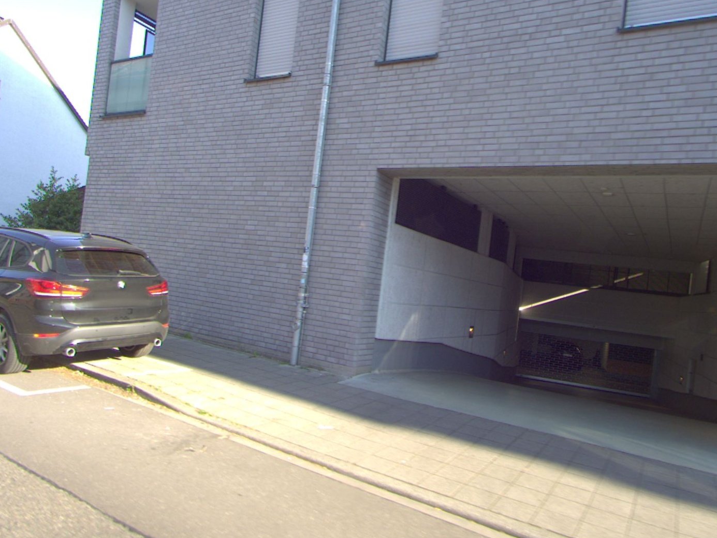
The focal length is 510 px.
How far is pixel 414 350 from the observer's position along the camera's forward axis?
917cm

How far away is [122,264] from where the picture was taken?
7.20m

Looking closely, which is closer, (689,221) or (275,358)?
(275,358)

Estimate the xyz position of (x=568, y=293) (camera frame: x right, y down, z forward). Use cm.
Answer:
(831, 94, 1973)

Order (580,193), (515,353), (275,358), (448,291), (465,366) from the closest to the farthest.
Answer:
1. (275,358)
2. (580,193)
3. (448,291)
4. (465,366)
5. (515,353)

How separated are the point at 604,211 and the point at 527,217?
2.07 metres

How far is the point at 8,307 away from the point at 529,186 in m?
7.75

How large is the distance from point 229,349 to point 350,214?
3.10m

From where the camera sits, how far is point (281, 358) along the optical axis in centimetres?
819

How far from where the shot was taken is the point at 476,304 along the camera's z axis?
1154 cm

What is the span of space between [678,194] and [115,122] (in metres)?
11.0

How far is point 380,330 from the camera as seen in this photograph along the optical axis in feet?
26.2

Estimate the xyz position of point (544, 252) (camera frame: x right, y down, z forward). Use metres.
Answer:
(6.78, -0.58, 18.19)

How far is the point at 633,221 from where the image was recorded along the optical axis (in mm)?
10946

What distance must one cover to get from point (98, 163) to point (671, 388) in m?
19.5

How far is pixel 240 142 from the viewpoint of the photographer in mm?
9144

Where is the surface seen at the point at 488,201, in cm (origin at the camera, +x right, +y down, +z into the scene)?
(277, -138, 1072)

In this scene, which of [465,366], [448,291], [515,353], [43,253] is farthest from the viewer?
[515,353]

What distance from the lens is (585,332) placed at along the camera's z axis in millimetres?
21161

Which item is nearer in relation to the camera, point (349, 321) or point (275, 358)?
point (349, 321)

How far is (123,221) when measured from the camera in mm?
10781

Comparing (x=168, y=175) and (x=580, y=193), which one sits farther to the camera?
(x=168, y=175)

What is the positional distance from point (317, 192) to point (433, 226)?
2528mm
